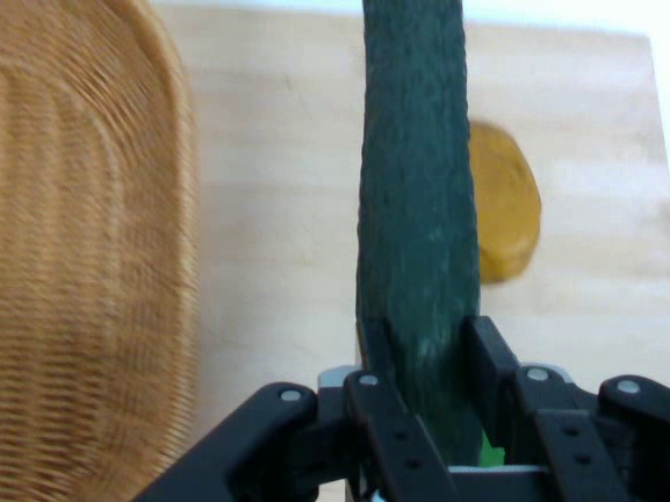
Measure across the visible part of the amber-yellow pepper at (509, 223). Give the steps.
Actual size ≈ 7.7 cm
Endpoints: (501, 128), (514, 277)
Apparent size = sqrt((514 - 501)^2 + (277 - 128)^2) = 150 px
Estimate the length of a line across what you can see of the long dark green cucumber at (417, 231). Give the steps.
Actual size ≈ 3.3 cm
Endpoints: (358, 232), (477, 231)
Apparent size = sqrt((477 - 358)^2 + (232 - 231)^2) = 119 px
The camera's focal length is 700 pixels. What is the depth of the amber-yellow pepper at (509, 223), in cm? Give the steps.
Distance from the camera = focal length * actual size / apparent size = 700 * 7.7 / 150 = 35.9 cm
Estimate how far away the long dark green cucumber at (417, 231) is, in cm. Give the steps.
Distance from the camera = focal length * actual size / apparent size = 700 * 3.3 / 119 = 19.4 cm
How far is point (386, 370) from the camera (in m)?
0.158
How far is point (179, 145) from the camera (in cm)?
33.4
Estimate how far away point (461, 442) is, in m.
0.180
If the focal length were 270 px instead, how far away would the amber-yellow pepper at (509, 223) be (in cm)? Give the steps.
Distance from the camera = focal length * actual size / apparent size = 270 * 7.7 / 150 = 13.9 cm
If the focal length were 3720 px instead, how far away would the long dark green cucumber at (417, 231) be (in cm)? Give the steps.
Distance from the camera = focal length * actual size / apparent size = 3720 * 3.3 / 119 = 103.2 cm
